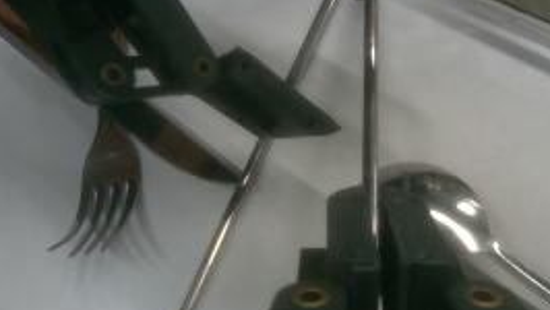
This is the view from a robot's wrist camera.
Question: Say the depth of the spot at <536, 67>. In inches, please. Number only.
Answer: 7.3

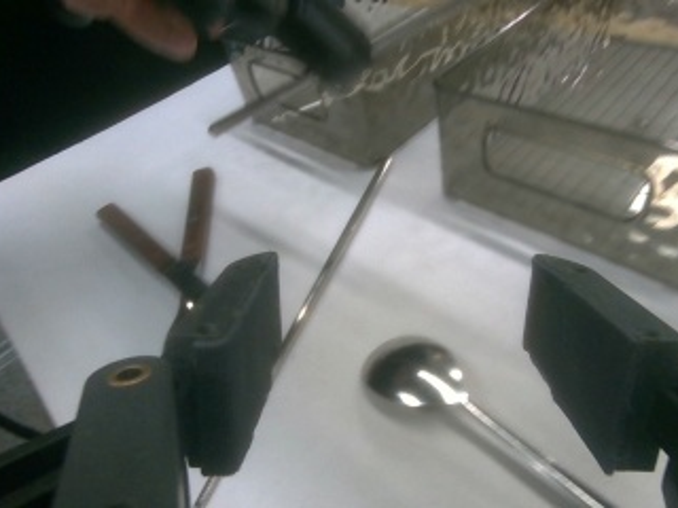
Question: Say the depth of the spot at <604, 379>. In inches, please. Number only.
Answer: 2.9

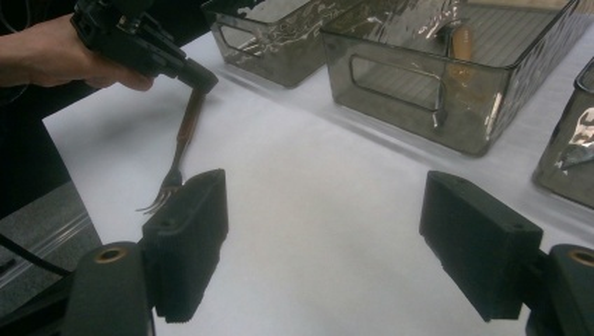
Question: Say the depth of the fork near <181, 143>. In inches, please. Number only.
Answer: 12.4

